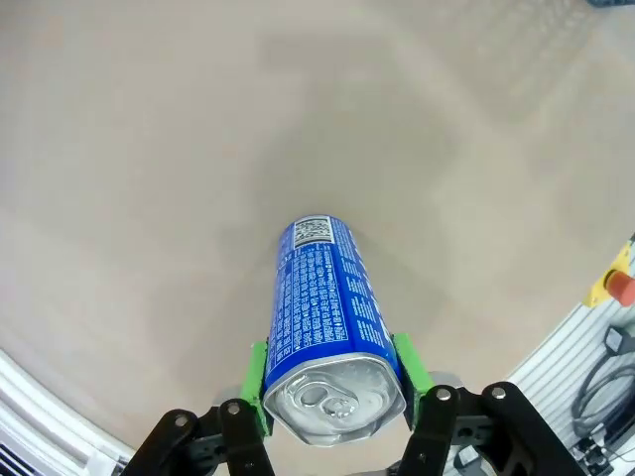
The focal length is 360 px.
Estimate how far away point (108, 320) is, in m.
0.26
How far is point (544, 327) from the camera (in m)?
0.27
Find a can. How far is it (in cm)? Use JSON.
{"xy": [333, 392], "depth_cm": 10.8}
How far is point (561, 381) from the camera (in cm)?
47.6
